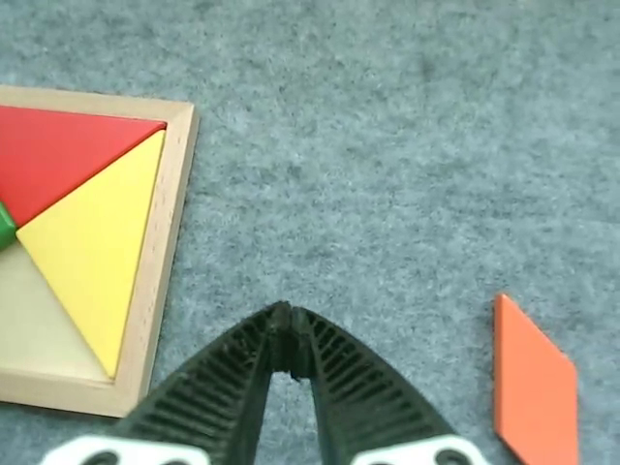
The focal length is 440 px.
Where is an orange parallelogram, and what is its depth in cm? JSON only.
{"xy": [535, 383], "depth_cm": 14.9}
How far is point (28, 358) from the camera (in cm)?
16.2
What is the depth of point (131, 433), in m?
0.077
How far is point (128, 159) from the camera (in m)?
0.170
